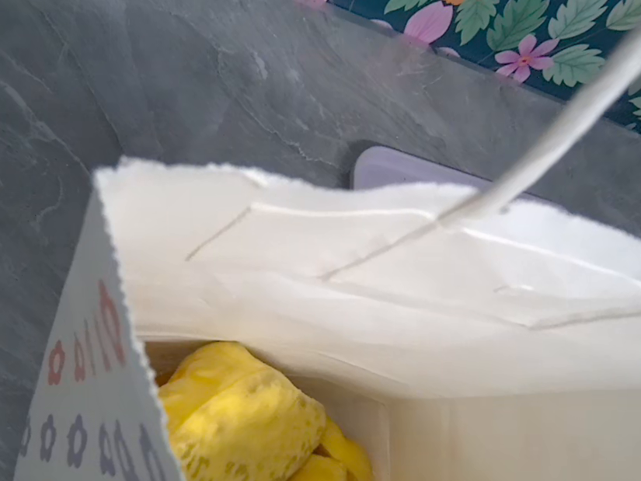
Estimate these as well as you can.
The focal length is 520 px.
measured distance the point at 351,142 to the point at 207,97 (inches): 5
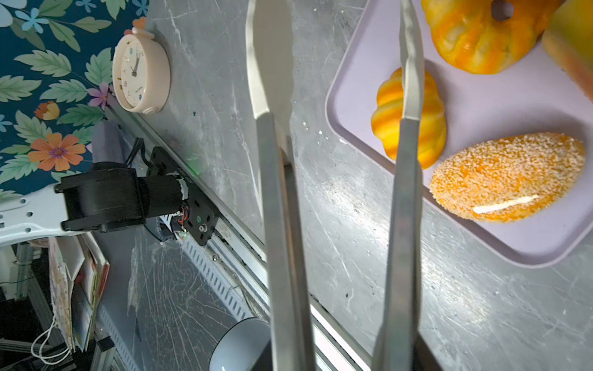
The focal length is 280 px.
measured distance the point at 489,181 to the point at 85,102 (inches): 31
